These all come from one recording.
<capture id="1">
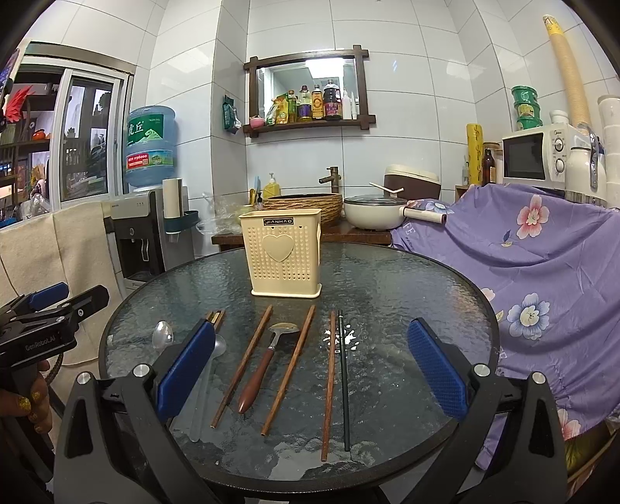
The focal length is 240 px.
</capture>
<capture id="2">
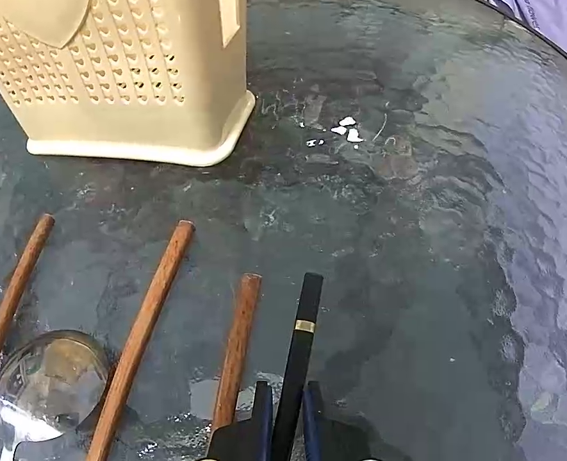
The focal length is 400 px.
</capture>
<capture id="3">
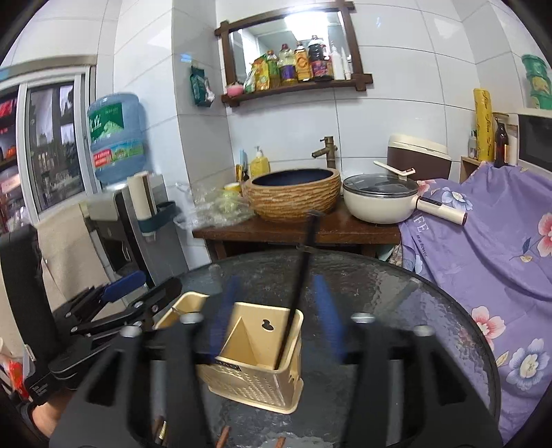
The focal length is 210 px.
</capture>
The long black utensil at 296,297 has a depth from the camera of 0.173 m.
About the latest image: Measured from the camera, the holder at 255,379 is 0.151 m away.
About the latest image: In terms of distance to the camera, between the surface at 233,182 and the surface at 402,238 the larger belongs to the surface at 233,182.
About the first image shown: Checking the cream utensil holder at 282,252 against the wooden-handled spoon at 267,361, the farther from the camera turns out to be the cream utensil holder.
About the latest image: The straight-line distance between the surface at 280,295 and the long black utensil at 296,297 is 0.278 m.
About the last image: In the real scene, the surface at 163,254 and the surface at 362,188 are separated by 0.875 m, point to point.
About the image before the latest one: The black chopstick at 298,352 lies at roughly 0.132 m from the camera.
